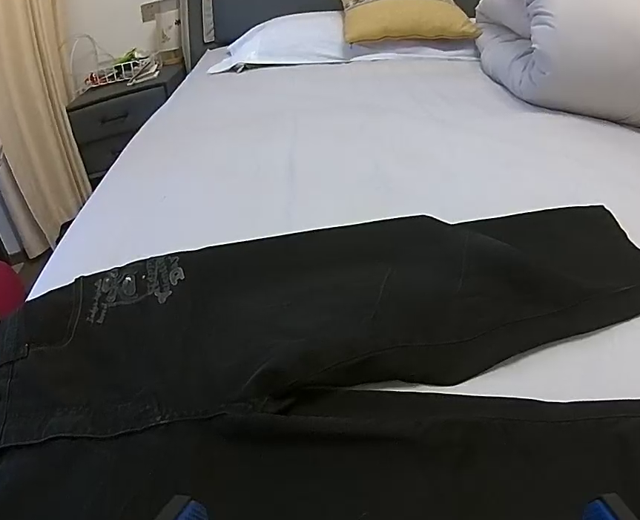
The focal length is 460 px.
Depth to the spot at (66, 93), please.
178.9 cm.
Could you check which is nearer to the camera, the spot at (426, 55) or the spot at (229, 16)?
The spot at (426, 55).
Does the spot at (615, 360) fall at a range of less than 16 cm from the camera?
No.
camera to the spot at (512, 500) distance pls
22.0 cm.
How far is the spot at (615, 360) to the spot at (512, 500)?
18.8 cm.
Quick check: how far is the spot at (15, 479) from the spot at (66, 93)?
203.9 cm.
Work out how far the spot at (15, 479) is from the camera's viewpoint.
26.1 cm.
distance from camera to the spot at (449, 495)?
22.9 cm.
